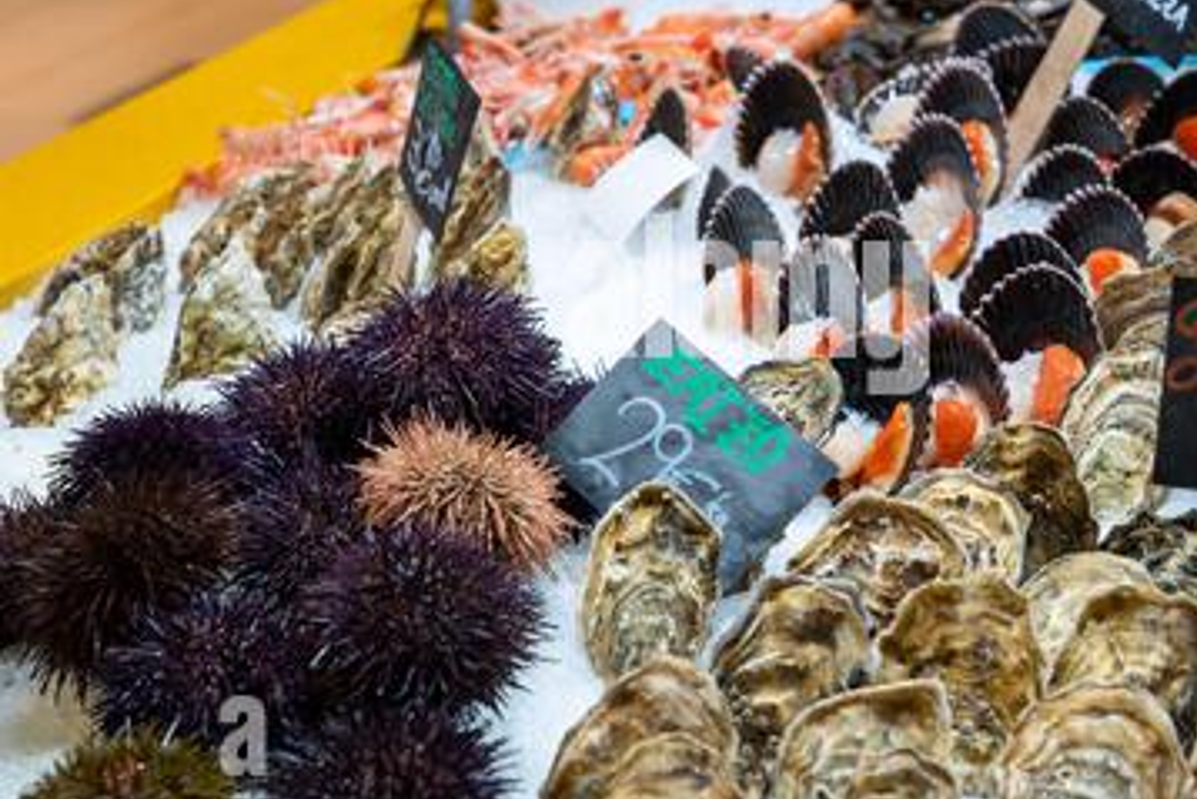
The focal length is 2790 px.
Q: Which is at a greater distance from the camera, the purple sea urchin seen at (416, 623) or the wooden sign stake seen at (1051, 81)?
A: It would be the wooden sign stake.
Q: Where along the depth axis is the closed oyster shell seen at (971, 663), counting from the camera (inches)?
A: Around 44.1 in.
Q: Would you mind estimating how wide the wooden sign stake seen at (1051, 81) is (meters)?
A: Around 0.022 m, I'd say.
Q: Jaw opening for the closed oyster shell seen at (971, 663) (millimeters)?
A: Approximately 62 mm.
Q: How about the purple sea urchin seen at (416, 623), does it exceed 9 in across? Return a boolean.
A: false
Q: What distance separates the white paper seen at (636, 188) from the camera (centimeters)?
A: Close to 163.0 cm.
